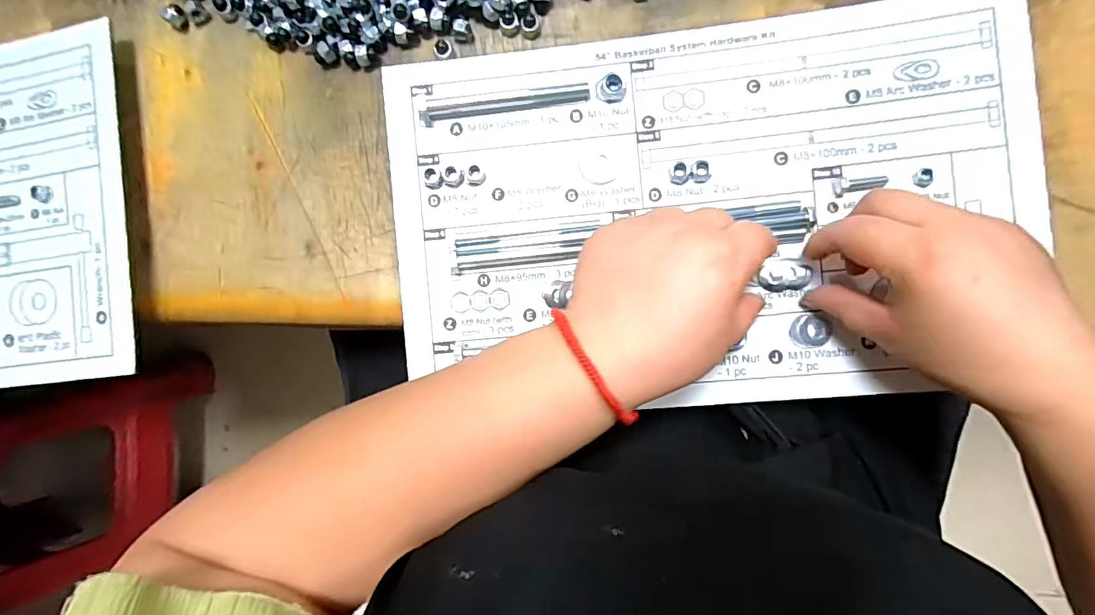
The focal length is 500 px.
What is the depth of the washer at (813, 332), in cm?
31.0
